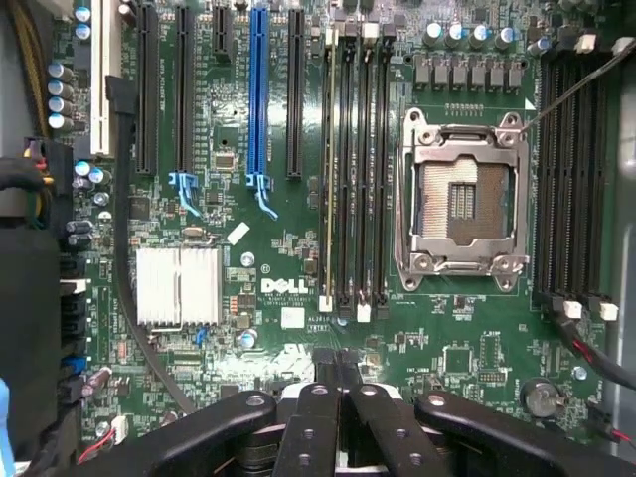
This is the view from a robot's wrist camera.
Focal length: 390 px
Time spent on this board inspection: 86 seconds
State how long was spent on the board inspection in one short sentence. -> The board inspection took 86 seconds.
How far into the scene is the blue connector at (260, 98), counting from the camera? (in centimeters) A rough figure will do. -> 21 centimetres
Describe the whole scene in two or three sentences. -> A green Dell circuit board is seen from above, with expansion slots at the upper left and a metal-framed processor socket between two banks of memory slots. Cables run along the sides, and a dark gripper reaches in from the bottom edge.
camera to the surface at (172, 155) distance pls
(in centimeters) A rough figure will do. -> 22 centimetres
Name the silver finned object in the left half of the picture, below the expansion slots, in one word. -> Heatsink
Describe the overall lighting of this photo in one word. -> Bright
Which is more close to camera, the surface at (17, 427) or the small silver heatsink at (179, 285)? -> the surface at (17, 427)
